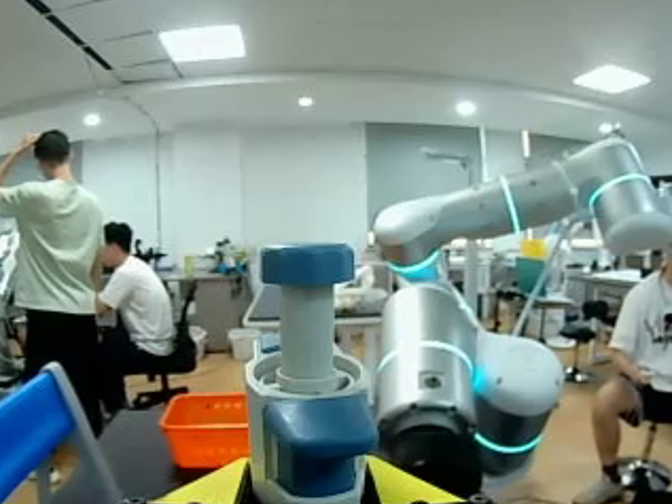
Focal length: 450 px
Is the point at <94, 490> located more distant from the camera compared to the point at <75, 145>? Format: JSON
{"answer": false}
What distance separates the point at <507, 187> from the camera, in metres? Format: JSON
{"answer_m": 0.73}
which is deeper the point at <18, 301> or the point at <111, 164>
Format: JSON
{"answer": "point at <111, 164>"}
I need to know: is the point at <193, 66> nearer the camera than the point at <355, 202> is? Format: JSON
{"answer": true}
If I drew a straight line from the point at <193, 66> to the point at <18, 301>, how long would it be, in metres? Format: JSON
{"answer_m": 2.69}
